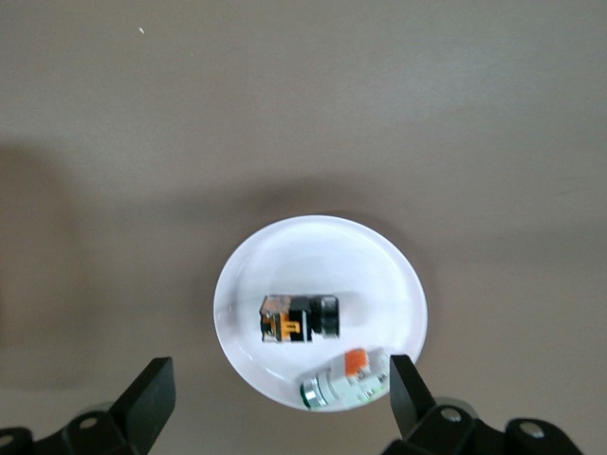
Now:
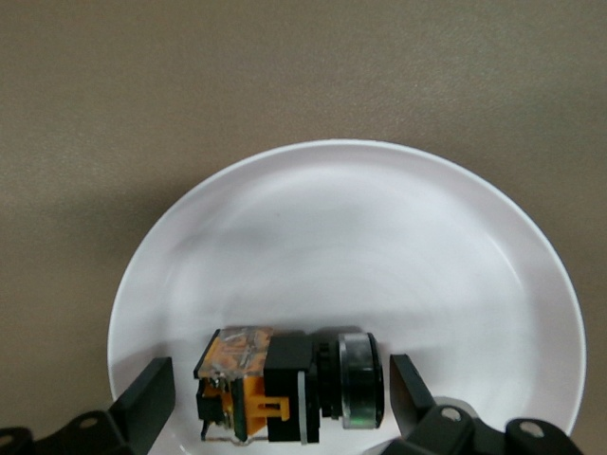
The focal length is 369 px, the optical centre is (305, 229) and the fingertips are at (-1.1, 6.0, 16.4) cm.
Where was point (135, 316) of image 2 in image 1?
[225, 288]
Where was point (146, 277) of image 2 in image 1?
[231, 269]
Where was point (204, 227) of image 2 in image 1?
[258, 247]
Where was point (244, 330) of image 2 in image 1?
[278, 296]
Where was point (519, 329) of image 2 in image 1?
[403, 300]
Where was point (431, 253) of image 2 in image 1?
[363, 263]
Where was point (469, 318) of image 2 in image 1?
[381, 294]
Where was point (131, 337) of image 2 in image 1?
[224, 298]
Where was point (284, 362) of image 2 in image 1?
[297, 308]
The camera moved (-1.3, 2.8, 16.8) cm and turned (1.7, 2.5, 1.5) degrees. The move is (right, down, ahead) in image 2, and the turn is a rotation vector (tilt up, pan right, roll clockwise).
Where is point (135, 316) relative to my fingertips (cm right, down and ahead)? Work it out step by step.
In image 1: (225, 288)
Lens distortion: small
Without the rotation = (225, 288) rotated by (-1.7, -2.5, -1.5) degrees = (209, 302)
Parallax in x = 209 - 135 = 74 px
Pixels from centre = 209 - 305 = -96 px
Depth = (focal length * move right - pixels from centre * move ahead) / parallax = (369 * (-1.3) - (-96) * 16.8) / 74 = (-479.7 - (-1612.8)) / 74 = 1133.1 / 74 = 15.3 cm
Right of the camera = (x - centre x) * depth / focal length = (135 - 305) * 15.3 / 369 = -7.0 cm
Down from the camera = (y - centre y) * depth / focal length = (316 - 229) * 15.3 / 369 = 3.6 cm
Offset = (right, down, depth) - fingertips = (-7.0, 3.6, 15.3) - (-1.1, 6.0, 16.4) = (-5.9, -2.4, -1.1) cm
If I closed now, would that point be between the fingertips? no
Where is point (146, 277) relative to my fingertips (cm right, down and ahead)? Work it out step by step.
In image 1: (231, 269)
Lens distortion: small
Without the rotation = (231, 269) rotated by (-1.7, -2.5, -1.5) degrees = (215, 283)
Parallax in x = 215 - 146 = 69 px
Pixels from centre = 215 - 305 = -90 px
Depth = (focal length * move right - pixels from centre * move ahead) / parallax = (369 * (-1.3) - (-90) * 16.8) / 69 = (-479.7 - (-1512)) / 69 = 1032.3 / 69 = 15.0 cm
Right of the camera = (x - centre x) * depth / focal length = (146 - 305) * 15.0 / 369 = -6.5 cm
Down from the camera = (y - centre y) * depth / focal length = (277 - 229) * 15.0 / 369 = 2.0 cm
Offset = (right, down, depth) - fingertips = (-6.5, 2.0, 15.0) - (-1.1, 6.0, 16.4) = (-5.4, -4.0, -1.4) cm
If I closed now, would that point be between the fingertips? no
